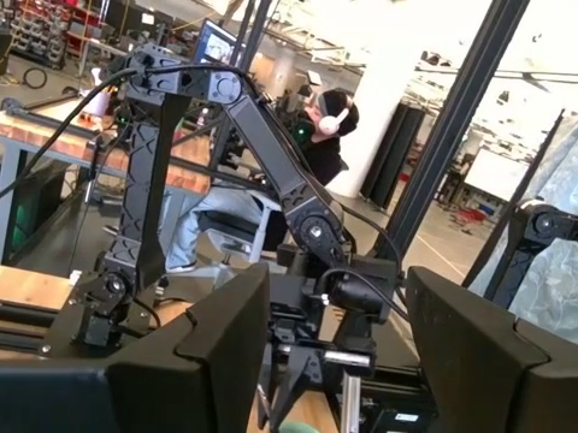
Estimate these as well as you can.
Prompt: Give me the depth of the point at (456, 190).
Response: Approximately 457.7 centimetres.

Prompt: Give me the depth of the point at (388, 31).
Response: Approximately 423.1 centimetres.

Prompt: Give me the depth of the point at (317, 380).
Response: Approximately 40.5 centimetres.

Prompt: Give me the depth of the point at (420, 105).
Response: Approximately 438.1 centimetres.

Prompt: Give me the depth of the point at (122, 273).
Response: Approximately 50.2 centimetres.

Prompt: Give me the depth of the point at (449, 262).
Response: Approximately 388.1 centimetres.

